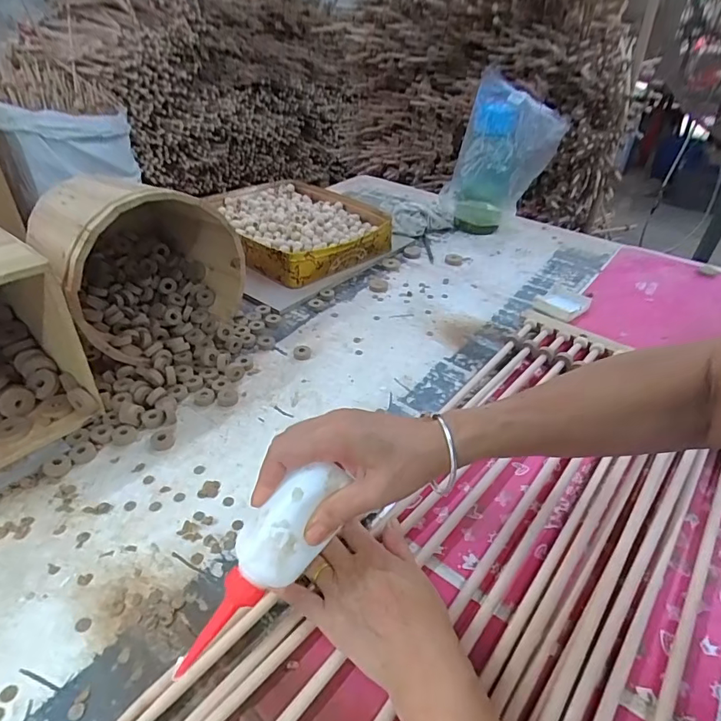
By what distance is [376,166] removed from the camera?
1699 mm

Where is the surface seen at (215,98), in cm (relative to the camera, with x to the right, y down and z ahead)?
(-73.5, -133.4, 236.7)

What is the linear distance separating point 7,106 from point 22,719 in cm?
210.4

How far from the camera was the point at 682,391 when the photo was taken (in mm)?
340

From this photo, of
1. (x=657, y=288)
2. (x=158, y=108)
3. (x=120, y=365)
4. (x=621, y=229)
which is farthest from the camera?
(x=158, y=108)

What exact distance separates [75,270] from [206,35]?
7.382 feet

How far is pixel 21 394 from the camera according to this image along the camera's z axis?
0.534 meters

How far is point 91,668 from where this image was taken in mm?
355

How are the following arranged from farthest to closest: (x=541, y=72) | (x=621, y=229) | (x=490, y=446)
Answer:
(x=621, y=229) > (x=541, y=72) > (x=490, y=446)

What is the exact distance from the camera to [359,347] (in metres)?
0.697

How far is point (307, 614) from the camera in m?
0.371

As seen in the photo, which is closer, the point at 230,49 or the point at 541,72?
the point at 541,72

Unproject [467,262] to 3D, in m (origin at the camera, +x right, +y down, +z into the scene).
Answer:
(0.212, -0.195, 0.924)

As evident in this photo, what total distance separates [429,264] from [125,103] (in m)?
1.806

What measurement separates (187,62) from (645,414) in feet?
8.385

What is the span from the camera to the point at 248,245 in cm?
83.5

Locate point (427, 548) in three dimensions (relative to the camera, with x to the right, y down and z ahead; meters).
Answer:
(0.063, 0.178, 0.439)

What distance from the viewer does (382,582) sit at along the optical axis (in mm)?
362

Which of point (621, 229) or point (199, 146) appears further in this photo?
point (199, 146)

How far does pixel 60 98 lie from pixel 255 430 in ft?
6.508

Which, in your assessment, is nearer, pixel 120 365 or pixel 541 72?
pixel 120 365

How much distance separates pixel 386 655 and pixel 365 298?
579mm

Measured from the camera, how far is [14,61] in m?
1.962
